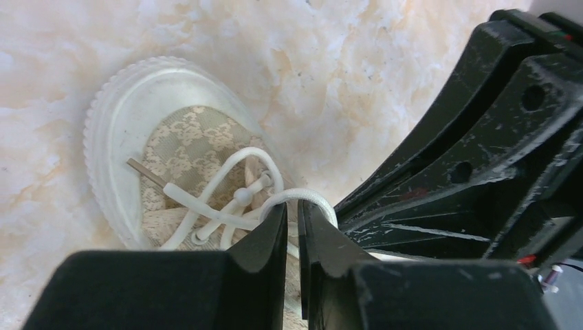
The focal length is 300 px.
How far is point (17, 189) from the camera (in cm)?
15.2
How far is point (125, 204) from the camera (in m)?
0.14
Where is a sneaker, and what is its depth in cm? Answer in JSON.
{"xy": [172, 127], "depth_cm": 14.3}
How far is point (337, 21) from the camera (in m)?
0.25
